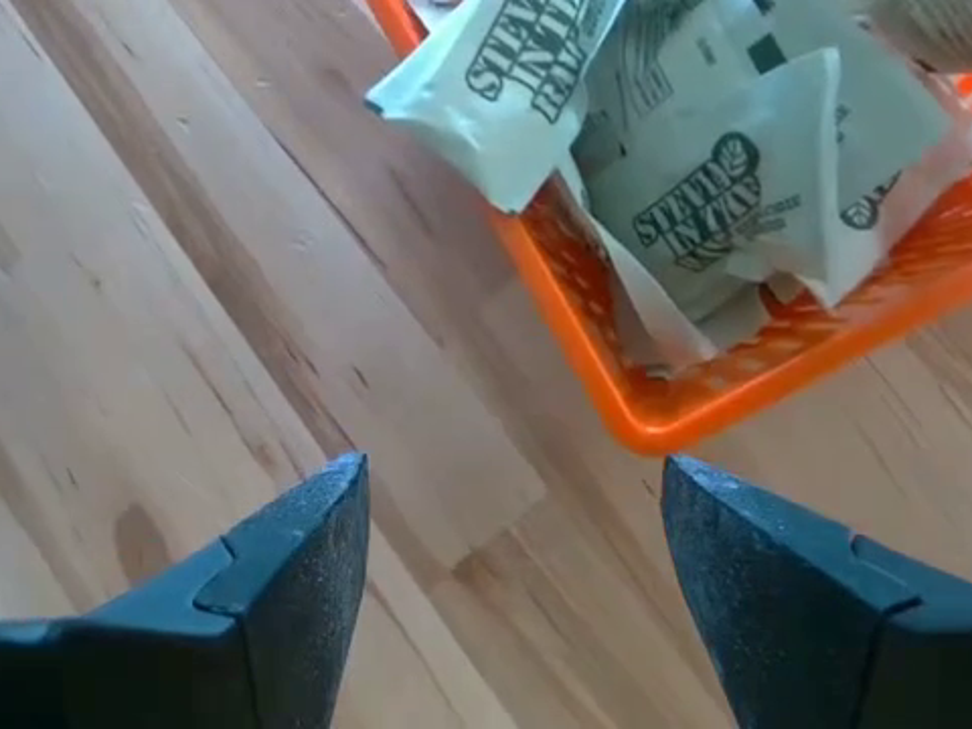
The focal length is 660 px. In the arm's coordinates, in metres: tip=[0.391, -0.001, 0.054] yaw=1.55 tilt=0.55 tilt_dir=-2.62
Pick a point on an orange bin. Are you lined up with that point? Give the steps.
Orange bin: at (934, 276)
Where the gripper would land: (578, 465)
Gap right in the image ≈ 0.064 m
Gap up in the image ≈ 0.033 m
Image right, in the arm's axes = (cos(yaw), sin(yaw)) = (cos(1.55), sin(1.55)) = (0.021, 1.000)
Image up, in the arm's axes = (-sin(yaw), cos(yaw)) = (-1.000, 0.021)
Move = gap right × image right + gap up × image up = 0.064 × (0.021, 1.000) + 0.033 × (-1.000, 0.021) = (-0.032, 0.065) m
Target = tip + move = (0.391, -0.001) + (-0.032, 0.065) = (0.359, 0.064) m
Length of the move = √((-0.032)² + 0.065²) = 0.072 m
Lined up (within 0.02 m)? 0.072 ≥ 0.02, so no
